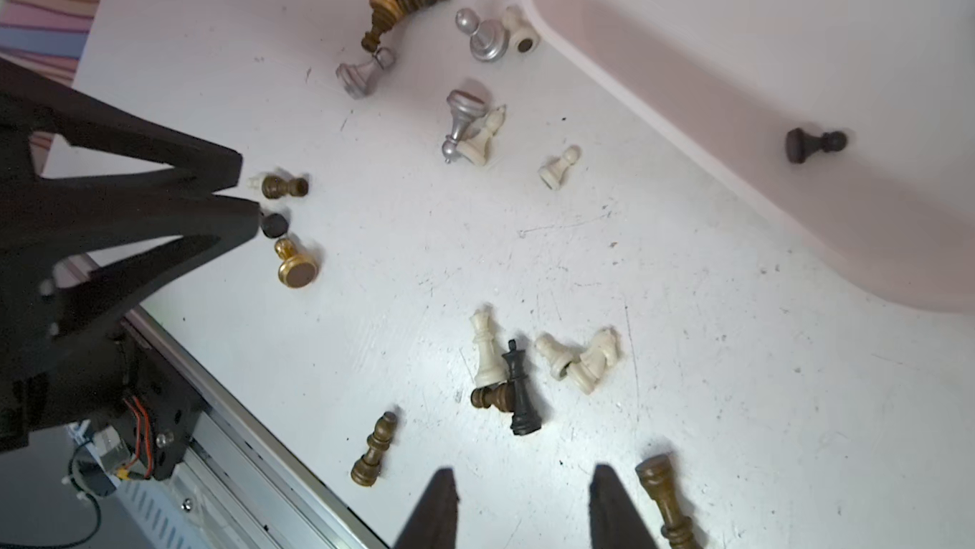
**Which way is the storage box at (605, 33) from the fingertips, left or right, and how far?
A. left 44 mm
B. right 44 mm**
B

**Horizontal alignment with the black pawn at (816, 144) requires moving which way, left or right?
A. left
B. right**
B

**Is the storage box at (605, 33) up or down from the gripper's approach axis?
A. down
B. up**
B

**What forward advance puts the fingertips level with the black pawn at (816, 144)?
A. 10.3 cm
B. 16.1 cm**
B

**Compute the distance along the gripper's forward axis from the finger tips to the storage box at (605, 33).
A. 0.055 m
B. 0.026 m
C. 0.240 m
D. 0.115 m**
C

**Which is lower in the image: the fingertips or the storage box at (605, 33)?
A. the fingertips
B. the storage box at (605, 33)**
A

